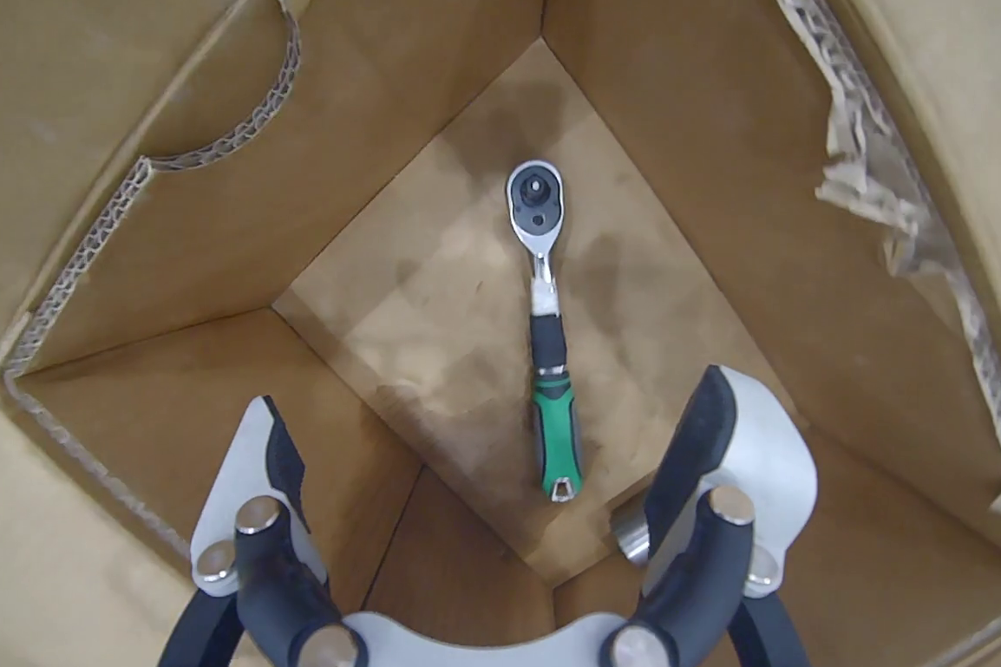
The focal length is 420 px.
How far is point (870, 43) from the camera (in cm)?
8.4
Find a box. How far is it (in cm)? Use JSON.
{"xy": [376, 69], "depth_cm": 14.1}
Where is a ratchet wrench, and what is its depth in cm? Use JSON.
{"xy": [545, 331], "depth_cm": 24.7}
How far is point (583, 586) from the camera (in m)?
0.30
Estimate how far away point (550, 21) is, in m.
0.19
